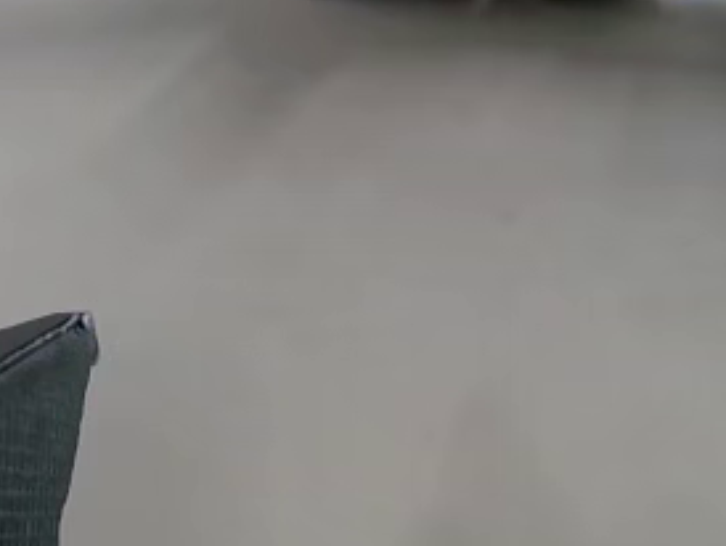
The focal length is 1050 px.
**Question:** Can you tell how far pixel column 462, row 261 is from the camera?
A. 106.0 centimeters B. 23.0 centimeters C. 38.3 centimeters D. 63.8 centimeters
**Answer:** B

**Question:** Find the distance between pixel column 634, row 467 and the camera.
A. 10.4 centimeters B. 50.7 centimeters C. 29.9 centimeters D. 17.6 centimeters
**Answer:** D

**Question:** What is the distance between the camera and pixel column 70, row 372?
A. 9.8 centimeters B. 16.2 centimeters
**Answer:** A

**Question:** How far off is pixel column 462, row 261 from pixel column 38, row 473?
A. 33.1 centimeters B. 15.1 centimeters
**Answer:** B

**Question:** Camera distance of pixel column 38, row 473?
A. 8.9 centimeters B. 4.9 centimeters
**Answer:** A

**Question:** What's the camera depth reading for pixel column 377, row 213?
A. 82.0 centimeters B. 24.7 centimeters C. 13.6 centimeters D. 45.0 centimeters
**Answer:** B

